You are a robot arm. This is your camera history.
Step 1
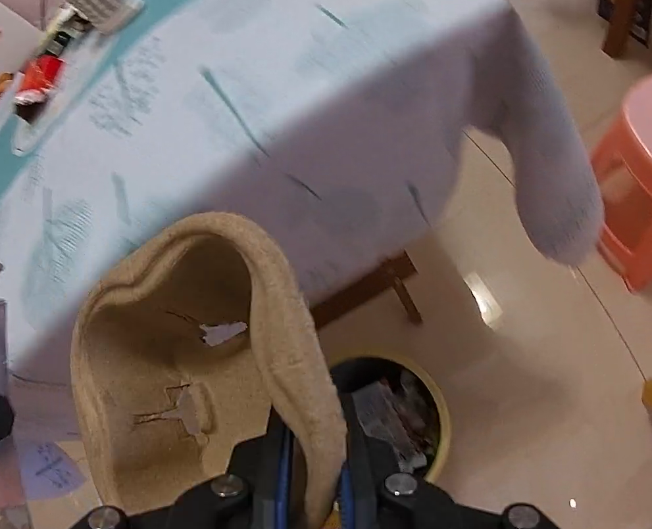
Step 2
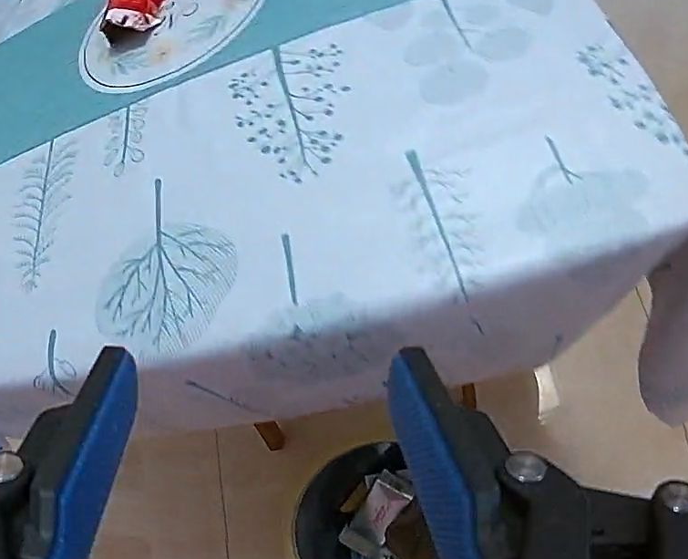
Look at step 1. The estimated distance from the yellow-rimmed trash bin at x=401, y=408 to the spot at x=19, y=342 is 59.9 cm.
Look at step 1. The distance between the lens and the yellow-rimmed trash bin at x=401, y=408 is 66.4 cm.
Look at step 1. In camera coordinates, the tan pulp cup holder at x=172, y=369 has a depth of 15.6 cm.
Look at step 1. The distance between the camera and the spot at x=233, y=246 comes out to 12.0 cm.
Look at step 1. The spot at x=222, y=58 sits 21.8 cm from the camera.
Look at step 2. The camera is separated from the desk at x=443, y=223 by 28.4 cm.
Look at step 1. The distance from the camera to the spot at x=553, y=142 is 21.4 cm.
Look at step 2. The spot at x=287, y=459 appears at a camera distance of 92.2 cm.
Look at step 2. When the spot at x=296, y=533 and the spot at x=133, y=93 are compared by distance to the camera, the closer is the spot at x=133, y=93.
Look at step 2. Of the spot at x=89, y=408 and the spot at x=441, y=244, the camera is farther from the spot at x=441, y=244.
